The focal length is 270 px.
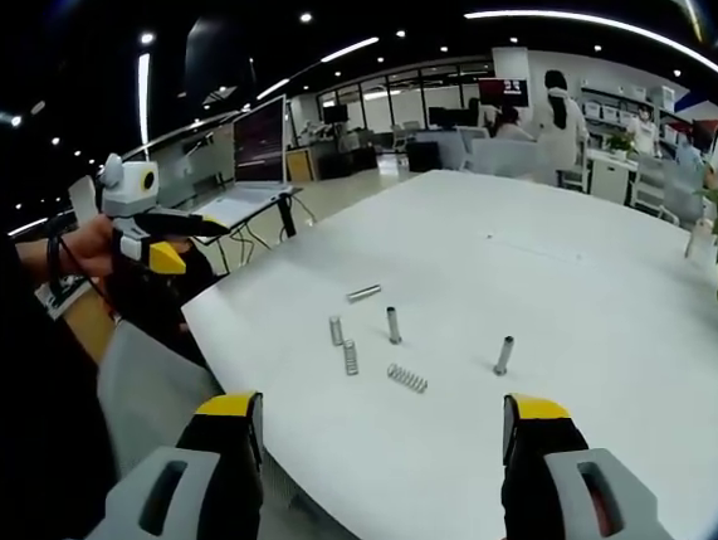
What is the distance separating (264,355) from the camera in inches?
14.58

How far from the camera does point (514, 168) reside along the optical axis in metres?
1.077

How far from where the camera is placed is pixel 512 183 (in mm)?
892

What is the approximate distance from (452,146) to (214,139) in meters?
5.183

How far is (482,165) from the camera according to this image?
114.1 centimetres

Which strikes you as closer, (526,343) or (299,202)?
(526,343)

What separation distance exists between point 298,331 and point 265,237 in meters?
2.703

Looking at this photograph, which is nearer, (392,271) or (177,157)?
(392,271)

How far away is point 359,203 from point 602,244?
758 millimetres

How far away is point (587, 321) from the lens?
0.942 feet

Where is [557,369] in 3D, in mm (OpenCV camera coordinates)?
(245, 122, 246)

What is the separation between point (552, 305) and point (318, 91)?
22.513 ft

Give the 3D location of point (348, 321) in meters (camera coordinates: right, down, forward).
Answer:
(-0.016, 0.079, 0.405)

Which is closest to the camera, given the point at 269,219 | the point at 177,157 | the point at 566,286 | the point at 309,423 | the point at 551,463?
the point at 551,463

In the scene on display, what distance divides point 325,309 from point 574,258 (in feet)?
1.679

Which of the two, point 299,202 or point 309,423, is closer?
point 309,423

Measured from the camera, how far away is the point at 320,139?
500.0 centimetres

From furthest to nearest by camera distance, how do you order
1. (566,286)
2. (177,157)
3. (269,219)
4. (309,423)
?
(177,157), (269,219), (566,286), (309,423)

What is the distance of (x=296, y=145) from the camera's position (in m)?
5.442

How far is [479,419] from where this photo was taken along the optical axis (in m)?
0.227

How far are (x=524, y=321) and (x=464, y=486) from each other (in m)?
0.247

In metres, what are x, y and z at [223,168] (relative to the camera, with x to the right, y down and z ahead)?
(-3.176, -2.380, 5.303)

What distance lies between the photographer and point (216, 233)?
0.333 m
